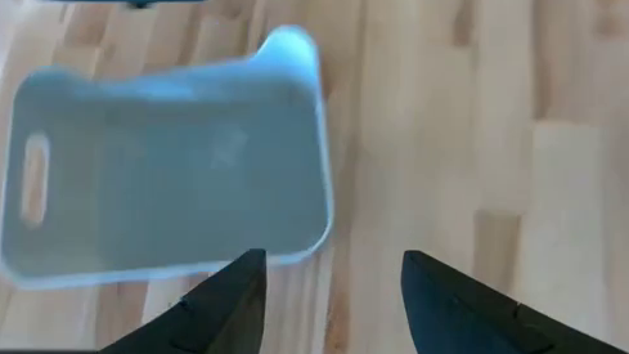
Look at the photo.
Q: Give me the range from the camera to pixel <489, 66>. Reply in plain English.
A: The camera is separated from pixel <489, 66> by 32.3 cm.
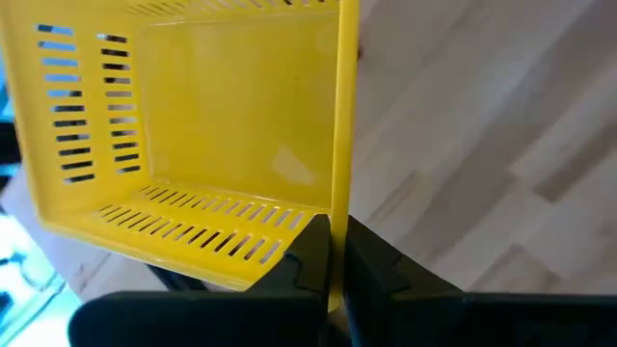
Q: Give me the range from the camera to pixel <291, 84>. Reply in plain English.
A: The camera is separated from pixel <291, 84> by 15.6 cm.
